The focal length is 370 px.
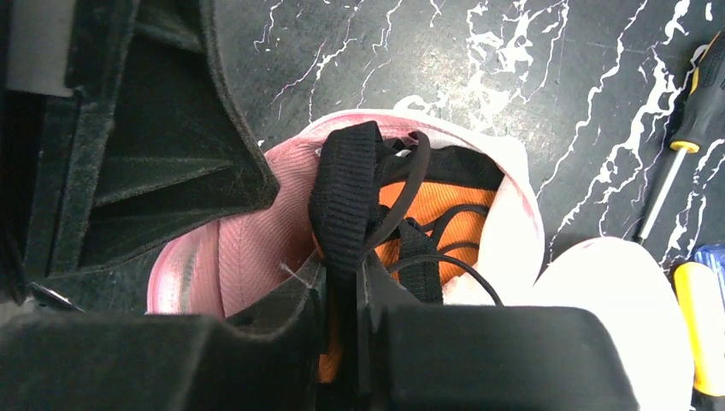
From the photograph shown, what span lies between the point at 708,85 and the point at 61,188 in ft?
1.064

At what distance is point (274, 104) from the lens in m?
0.221

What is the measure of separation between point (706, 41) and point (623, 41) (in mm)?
59

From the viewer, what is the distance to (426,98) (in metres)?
0.229

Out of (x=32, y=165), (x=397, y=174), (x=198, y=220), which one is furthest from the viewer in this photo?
(x=397, y=174)

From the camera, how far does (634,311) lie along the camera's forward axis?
208 mm

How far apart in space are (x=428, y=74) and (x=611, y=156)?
0.432 ft

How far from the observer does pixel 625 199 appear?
241mm

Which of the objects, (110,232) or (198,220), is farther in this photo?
(198,220)

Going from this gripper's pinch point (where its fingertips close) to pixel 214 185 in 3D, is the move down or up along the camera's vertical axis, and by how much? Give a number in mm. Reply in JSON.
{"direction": "up", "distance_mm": 25}

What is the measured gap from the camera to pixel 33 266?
0.262 feet

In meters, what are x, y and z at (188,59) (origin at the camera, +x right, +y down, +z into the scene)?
(-0.039, -0.033, 0.081)

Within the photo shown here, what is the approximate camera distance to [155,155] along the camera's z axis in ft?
0.317

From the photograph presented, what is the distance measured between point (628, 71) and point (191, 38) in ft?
0.895

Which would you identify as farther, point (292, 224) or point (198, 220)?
point (292, 224)

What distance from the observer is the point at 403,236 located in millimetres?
153

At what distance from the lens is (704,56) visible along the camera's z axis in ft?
0.774

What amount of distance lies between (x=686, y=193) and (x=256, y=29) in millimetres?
298

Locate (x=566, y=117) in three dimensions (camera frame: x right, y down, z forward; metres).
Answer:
(0.131, -0.059, 0.237)

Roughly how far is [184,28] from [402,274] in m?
0.115

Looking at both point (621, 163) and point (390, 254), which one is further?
point (621, 163)

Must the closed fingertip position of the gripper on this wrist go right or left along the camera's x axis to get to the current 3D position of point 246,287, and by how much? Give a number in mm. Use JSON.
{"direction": "left", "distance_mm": 39}

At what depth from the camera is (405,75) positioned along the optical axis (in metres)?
0.227

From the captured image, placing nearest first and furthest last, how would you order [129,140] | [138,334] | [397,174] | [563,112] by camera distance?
[138,334] → [129,140] → [397,174] → [563,112]

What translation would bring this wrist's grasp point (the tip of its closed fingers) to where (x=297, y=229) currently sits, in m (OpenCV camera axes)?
(-0.020, -0.009, 0.009)

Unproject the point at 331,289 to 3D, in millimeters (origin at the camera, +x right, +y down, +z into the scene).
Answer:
(-10, 24, 113)

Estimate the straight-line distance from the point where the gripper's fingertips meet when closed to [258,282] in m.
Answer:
0.037
